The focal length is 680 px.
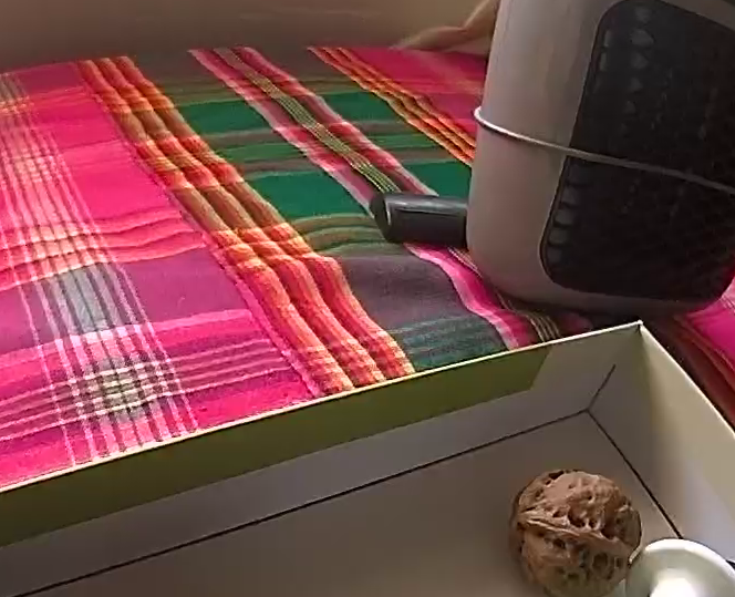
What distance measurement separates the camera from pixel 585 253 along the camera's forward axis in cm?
21.3

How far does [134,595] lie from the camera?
0.120m

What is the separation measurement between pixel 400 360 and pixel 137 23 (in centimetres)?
33.1

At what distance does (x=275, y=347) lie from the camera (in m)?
0.190

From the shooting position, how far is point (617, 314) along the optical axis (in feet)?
0.786

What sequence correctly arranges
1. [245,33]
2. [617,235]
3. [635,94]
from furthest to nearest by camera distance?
1. [245,33]
2. [617,235]
3. [635,94]

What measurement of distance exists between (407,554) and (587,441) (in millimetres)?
71

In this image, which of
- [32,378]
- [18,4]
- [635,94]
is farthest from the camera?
[18,4]

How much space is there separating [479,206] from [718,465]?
10.6cm

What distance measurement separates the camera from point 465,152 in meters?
0.332

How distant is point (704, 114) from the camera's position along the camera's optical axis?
192mm

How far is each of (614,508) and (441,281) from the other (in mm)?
111

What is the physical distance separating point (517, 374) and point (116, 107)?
0.236 m

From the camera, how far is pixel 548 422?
18.7cm

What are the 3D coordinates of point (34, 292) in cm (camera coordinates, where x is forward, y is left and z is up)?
(18.9, 9.9, 0.5)

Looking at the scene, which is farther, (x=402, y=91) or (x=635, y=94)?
(x=402, y=91)

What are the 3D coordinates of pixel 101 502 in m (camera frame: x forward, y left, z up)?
(0.110, 0.047, -0.035)

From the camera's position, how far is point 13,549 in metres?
0.104

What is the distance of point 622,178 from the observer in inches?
7.83

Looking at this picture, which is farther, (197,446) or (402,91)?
(402,91)

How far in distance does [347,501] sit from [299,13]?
1.303 feet

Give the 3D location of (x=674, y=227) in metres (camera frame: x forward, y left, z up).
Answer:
(0.215, -0.104, 0.029)

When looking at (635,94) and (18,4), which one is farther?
(18,4)
